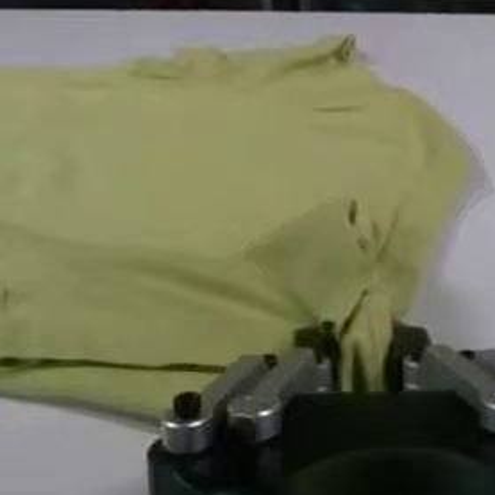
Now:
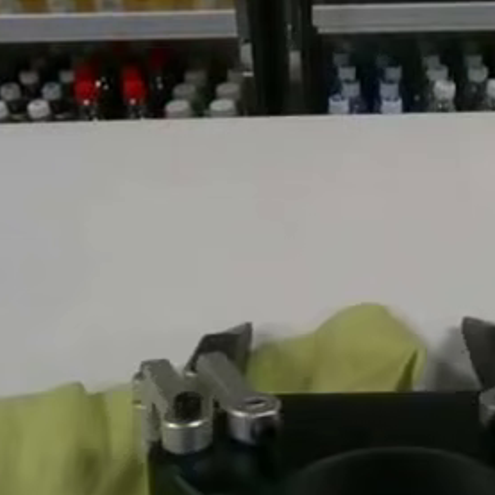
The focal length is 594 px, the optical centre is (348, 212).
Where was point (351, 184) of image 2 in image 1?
[300, 44]
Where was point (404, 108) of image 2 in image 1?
hidden
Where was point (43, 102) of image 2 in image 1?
hidden
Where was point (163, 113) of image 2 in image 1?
hidden
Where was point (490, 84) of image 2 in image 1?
hidden
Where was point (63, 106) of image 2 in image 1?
hidden
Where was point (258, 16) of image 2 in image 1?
out of view
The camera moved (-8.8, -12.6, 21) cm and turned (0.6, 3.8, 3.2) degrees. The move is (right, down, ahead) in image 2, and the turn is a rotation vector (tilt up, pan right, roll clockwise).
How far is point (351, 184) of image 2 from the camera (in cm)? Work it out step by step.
Same point in image 1: (300, 44)
Lens distortion: small
With the camera's turn undone = (300, 44) rotated by (-0.6, -3.8, -3.2) degrees = (251, 53)
Disparity in y = 53 - 184 = -131 px
Pixels from centre = 53 - 212 = -159 px
Depth = (focal length * move down - pixels from centre * move ahead) / disparity = (594 * (-12.6) - (-159) * 21) / (-131) = (-7484.4 - (-3339)) / (-131) = -4145.4 / (-131) = 31.6 cm
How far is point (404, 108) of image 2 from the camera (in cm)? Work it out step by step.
Same point in image 1: hidden, so can't triangulate
Depth by eye ≈ 98.7 cm
